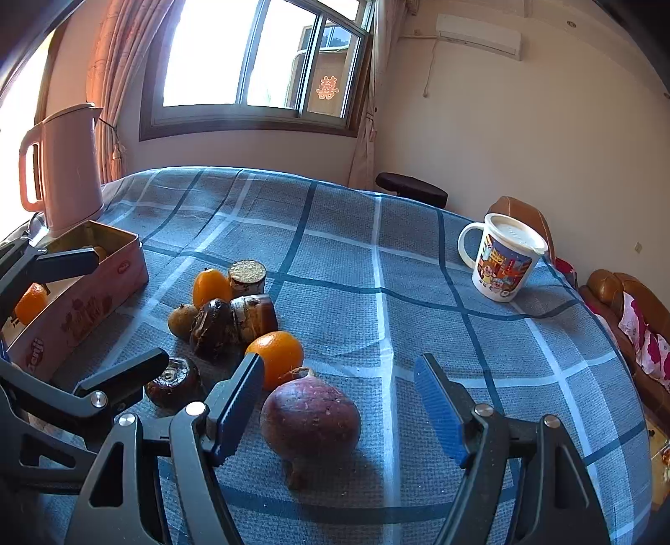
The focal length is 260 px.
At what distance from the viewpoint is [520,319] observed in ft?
0.873

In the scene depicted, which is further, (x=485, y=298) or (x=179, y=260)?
(x=485, y=298)

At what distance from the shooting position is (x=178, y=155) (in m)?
0.941

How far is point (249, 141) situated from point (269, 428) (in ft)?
5.072

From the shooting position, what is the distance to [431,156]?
201.9 centimetres

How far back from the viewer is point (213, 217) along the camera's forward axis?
0.325 metres

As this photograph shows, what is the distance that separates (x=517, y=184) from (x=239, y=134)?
2150mm

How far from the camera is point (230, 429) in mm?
71

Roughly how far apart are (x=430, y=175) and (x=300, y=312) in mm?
2335

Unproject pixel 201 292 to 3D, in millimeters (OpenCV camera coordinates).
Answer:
(-105, 3, 178)

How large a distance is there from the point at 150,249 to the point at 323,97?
2.040 metres

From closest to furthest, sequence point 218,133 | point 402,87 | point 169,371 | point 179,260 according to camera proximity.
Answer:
point 169,371, point 179,260, point 218,133, point 402,87

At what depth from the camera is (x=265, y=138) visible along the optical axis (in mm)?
1331

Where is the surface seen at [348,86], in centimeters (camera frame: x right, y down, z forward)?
(8.7, -172.7, 169.6)

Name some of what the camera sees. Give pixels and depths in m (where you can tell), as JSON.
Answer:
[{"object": "purple fruit", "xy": [308, 419], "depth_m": 0.102}, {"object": "pink kettle", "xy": [62, 167]}, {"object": "lidded cartoon mug", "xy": [503, 259], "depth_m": 0.268}]

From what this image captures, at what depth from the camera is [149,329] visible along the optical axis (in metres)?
0.166

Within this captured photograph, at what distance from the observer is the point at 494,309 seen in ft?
0.934

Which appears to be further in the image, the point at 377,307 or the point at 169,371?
the point at 377,307
